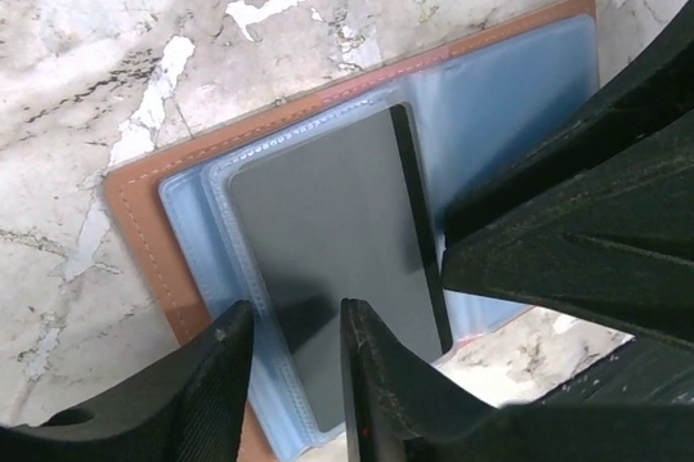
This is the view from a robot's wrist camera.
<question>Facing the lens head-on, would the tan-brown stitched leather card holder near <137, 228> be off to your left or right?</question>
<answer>Right</answer>
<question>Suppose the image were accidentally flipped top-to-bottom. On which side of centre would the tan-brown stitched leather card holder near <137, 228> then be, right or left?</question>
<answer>Left</answer>
